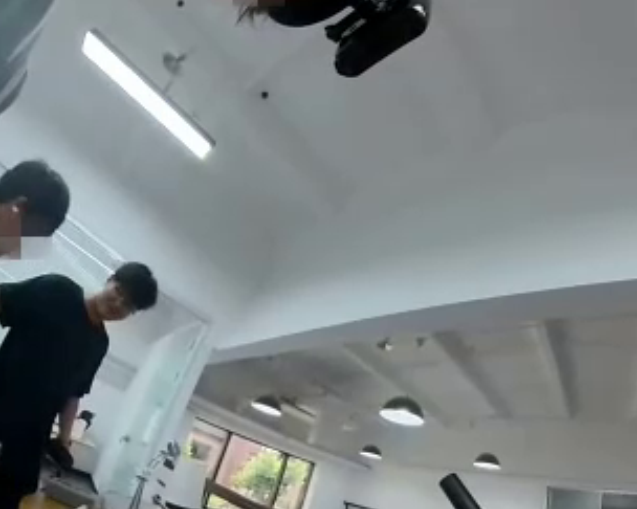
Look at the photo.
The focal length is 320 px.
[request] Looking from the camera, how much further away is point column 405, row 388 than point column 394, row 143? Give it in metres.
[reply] 2.4 m
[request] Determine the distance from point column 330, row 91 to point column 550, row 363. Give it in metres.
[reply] 4.1 m
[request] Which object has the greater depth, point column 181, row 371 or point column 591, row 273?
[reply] Point column 181, row 371
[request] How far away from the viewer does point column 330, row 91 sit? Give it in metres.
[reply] 2.7 m
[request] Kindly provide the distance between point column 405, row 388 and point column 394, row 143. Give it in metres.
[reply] 4.2 m
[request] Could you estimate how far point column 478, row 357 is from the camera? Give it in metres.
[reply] 4.0 m
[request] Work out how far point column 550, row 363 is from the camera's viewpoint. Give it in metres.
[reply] 3.3 m
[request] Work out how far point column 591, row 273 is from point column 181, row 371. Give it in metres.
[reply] 3.4 m
